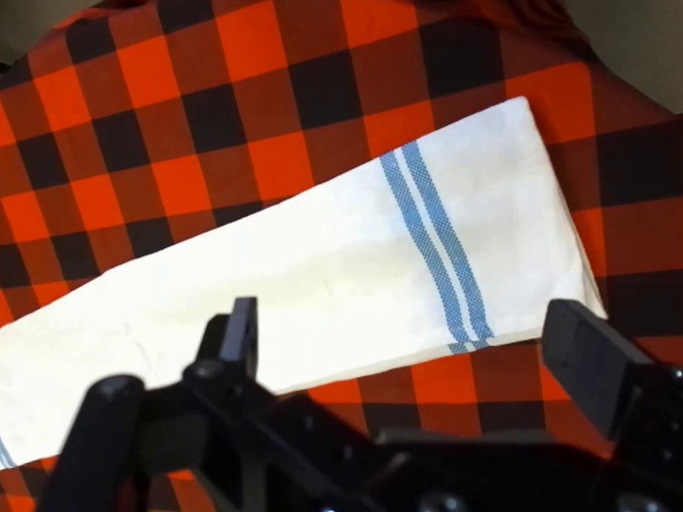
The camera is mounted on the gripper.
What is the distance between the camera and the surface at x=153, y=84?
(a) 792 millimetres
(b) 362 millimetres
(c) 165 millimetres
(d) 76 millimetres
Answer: (b)
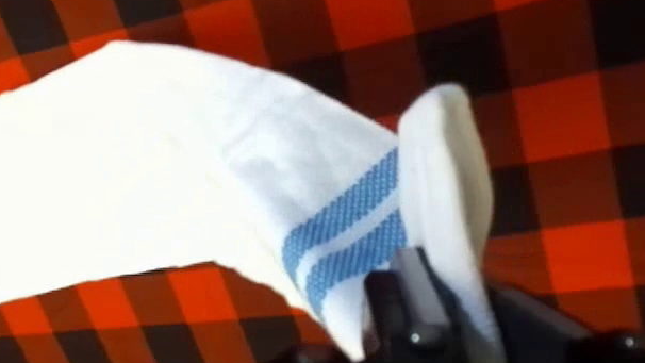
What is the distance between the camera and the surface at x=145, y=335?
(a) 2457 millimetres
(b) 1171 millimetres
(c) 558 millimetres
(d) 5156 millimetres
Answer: (c)
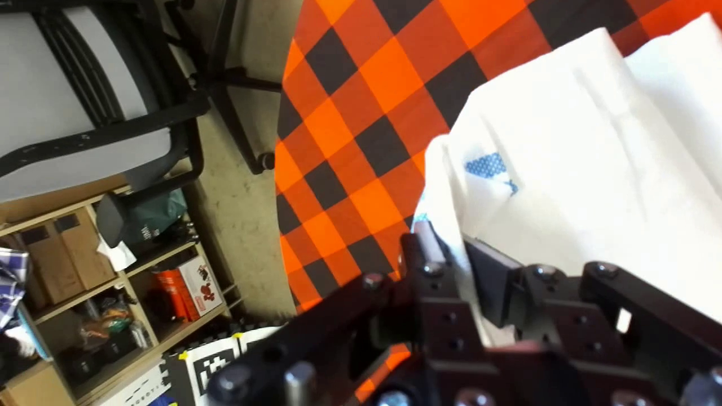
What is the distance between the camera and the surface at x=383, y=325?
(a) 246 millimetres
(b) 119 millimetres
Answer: (b)
